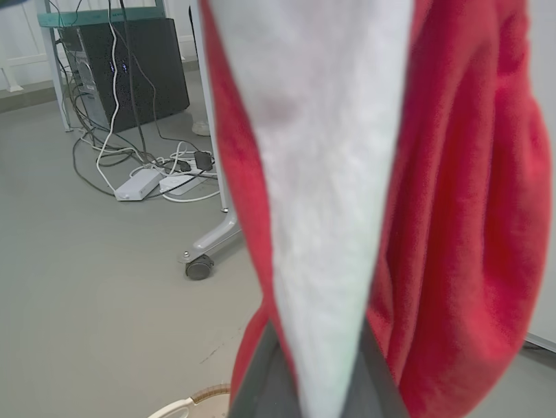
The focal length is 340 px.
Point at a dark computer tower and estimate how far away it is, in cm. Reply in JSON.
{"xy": [87, 40], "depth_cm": 133.0}
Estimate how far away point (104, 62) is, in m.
1.42
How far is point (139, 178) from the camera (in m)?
1.19
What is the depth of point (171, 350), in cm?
64.6
